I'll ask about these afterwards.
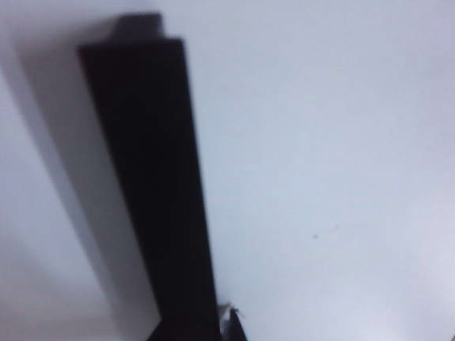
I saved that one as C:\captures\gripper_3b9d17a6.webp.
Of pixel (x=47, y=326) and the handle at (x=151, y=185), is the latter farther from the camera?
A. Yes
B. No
B.
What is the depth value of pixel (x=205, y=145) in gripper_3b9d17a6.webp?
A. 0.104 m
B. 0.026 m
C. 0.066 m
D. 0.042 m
C.
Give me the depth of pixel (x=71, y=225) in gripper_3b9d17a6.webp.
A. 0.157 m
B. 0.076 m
B.
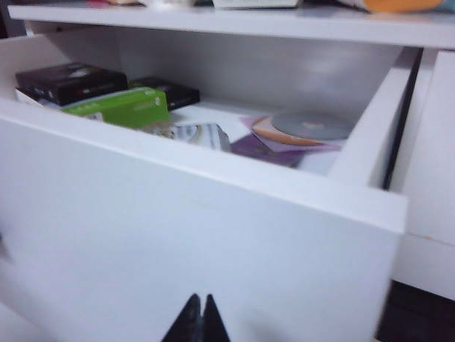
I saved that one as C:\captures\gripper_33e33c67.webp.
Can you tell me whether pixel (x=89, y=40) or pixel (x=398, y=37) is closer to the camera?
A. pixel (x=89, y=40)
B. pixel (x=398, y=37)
B.
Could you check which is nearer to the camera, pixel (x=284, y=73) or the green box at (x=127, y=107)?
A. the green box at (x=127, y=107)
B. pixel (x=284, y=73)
A.
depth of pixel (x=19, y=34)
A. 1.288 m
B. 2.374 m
A.
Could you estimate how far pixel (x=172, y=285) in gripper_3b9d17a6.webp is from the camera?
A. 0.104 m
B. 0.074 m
B.
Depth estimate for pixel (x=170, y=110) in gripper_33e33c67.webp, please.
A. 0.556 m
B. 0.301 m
A.
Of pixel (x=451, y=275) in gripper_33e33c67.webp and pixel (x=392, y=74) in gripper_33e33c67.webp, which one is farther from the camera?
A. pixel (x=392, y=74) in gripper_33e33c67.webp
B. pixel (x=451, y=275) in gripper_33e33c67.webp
B.
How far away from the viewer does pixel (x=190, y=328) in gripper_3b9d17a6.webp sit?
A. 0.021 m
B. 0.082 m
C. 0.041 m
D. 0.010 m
B.
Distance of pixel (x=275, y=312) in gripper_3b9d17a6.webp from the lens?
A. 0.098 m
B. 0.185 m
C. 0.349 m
A.
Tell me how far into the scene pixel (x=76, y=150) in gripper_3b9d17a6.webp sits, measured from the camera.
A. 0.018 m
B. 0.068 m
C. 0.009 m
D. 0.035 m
B.
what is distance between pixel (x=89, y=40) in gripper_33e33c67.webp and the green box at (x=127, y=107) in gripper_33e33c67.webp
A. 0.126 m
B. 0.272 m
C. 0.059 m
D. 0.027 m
B.
